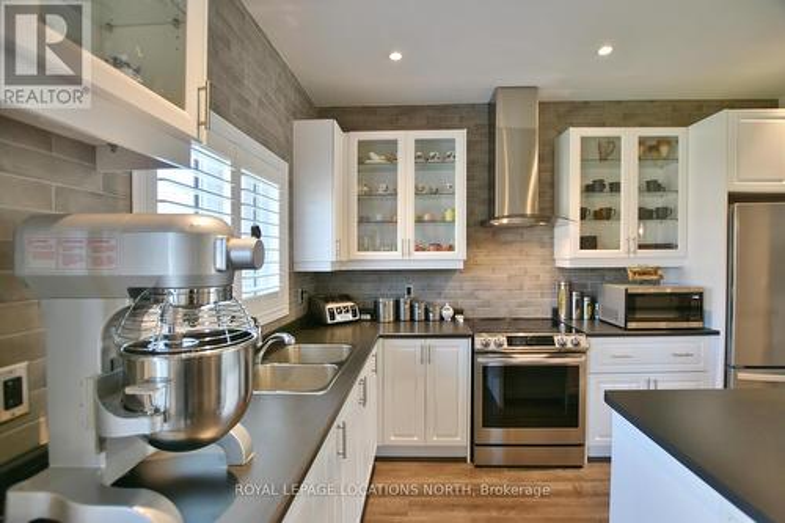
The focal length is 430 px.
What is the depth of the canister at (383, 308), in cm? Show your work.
Opposite edges: (385, 297), (385, 323)
True size ≈ 19.9 cm
Size in the image = 323 − 297 = 26 px
Depth = focal length × true size / size in the image = 430 × 19.9 / 26 = 329.1 cm
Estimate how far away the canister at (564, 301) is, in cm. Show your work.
Opposite edges: (564, 279), (563, 322)
True size ≈ 33.5 cm
Size in the image = √((564 − 563)² + (322 − 279)²) = 43 px
Depth = focal length × true size / size in the image = 430 × 33.5 / 43 = 335.0 cm
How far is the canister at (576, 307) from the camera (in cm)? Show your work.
Opposite edges: (576, 290), (576, 319)
True size ≈ 23.0 cm
Size in the image = 319 − 290 = 29 px
Depth = focal length × true size / size in the image = 430 × 23.0 / 29 = 341.0 cm
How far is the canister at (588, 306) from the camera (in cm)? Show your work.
Opposite edges: (587, 295), (588, 320)
True size ≈ 19.6 cm
Size in the image = √((588 − 587)² + (320 − 295)²) = 25 px
Depth = focal length × true size / size in the image = 430 × 19.6 / 25 = 337.1 cm
